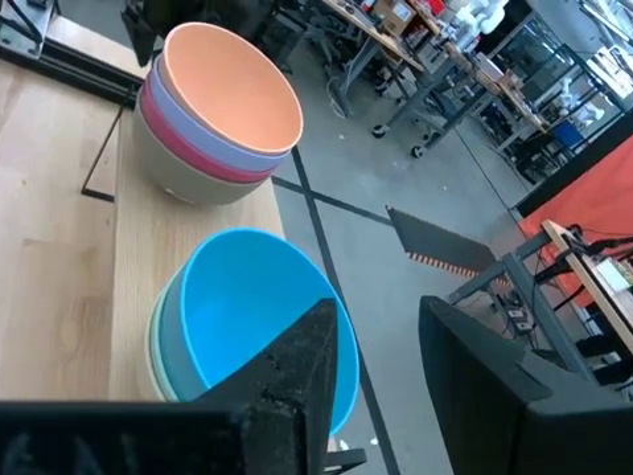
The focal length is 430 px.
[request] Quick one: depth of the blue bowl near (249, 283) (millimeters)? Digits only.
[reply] 331
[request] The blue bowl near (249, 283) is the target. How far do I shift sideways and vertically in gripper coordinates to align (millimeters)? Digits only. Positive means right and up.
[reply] -76, -91
